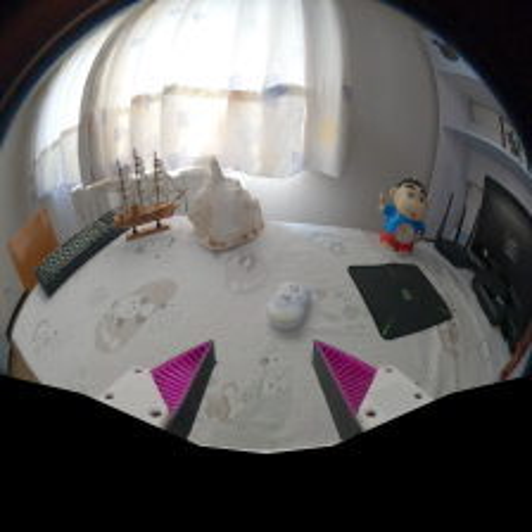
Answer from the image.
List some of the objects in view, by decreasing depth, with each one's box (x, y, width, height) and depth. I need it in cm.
- wooden model ship: [114, 150, 71, 90]; 48.8 cm
- cartoon boy figurine: [378, 178, 52, 76]; 48.7 cm
- large white seashell: [188, 159, 76, 93]; 43.8 cm
- black mouse pad: [349, 264, 102, 76]; 36.5 cm
- white computer mouse: [268, 283, 43, 45]; 31.3 cm

